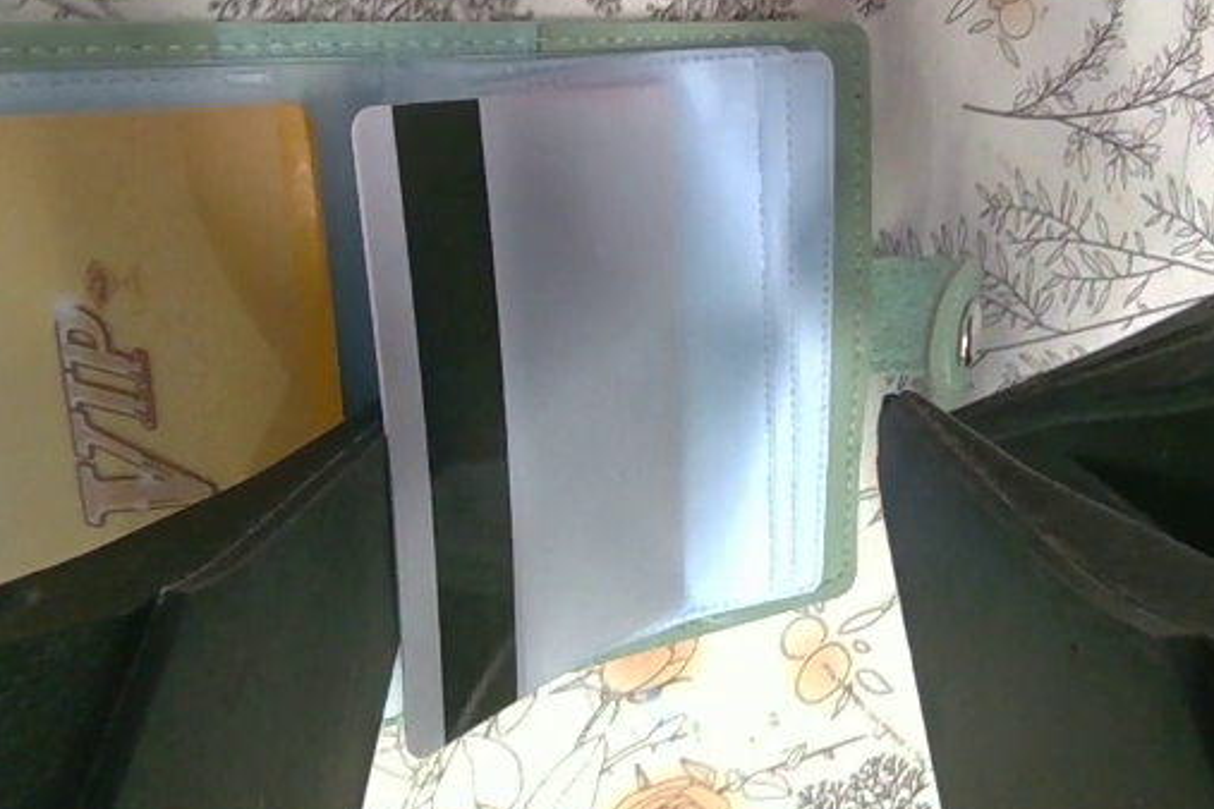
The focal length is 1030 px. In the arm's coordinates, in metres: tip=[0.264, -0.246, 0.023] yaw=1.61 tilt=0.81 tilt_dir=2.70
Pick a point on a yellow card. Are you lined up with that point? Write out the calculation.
Yellow card: pixel (73, 259)
Where the gripper would land, going straight down: (635, 396)
Offset right in the picture ~ -0.073 m
Offset up in the picture ~ 0.025 m
Picture right, in the arm's axes = (cos(yaw), sin(yaw)) = (cos(1.61), sin(1.61)) = (-0.039, 0.999)
Picture up, in the arm's axes = (-sin(yaw), cos(yaw)) = (-0.999, -0.039)
Move = offset right * picture right + offset up * picture up = -0.073 * (-0.039, 0.999) + 0.025 * (-0.999, -0.039) = (-0.022, -0.074) m
Target = tip + move = (0.264, -0.246) + (-0.022, -0.074) = (0.242, -0.320) m
Length of the move = sqrt((-0.022)**2 + (-0.074)**2) = 0.077 m
Lined up (within 0.02 m)? 0.077 >= 0.02, so no
